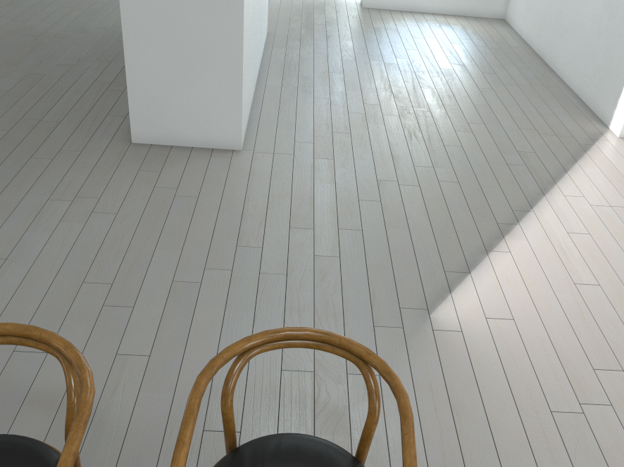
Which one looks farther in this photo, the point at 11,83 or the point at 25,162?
the point at 11,83

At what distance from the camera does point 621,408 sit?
245 cm

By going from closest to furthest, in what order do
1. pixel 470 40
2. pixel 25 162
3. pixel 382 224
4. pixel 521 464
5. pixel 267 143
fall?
pixel 521 464 < pixel 382 224 < pixel 25 162 < pixel 267 143 < pixel 470 40

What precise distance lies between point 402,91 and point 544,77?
156 centimetres

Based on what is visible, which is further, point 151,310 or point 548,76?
point 548,76

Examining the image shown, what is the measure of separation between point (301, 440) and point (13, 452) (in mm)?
704

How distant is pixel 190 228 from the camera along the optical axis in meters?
3.27

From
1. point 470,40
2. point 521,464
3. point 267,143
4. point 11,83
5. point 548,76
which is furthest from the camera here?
point 470,40

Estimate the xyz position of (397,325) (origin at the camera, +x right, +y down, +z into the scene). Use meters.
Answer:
(0.38, 0.41, 2.76)

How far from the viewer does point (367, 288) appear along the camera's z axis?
2965 mm

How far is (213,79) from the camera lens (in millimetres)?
3782

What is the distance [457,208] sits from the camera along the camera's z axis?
11.9ft

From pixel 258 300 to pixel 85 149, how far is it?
1785 mm

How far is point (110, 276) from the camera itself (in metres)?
2.90

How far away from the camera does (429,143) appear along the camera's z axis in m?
4.36

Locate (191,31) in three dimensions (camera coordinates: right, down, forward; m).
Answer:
(-0.70, -1.18, 3.62)

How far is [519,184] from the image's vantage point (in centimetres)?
395

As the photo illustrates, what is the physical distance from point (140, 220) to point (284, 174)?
3.11ft

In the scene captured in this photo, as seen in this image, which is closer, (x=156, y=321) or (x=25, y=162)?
(x=156, y=321)

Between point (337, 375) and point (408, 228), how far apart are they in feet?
3.88

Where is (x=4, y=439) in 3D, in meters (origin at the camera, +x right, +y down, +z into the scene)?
(-0.76, 0.51, 1.58)

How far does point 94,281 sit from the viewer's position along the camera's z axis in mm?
2860

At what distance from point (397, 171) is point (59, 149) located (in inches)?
83.2
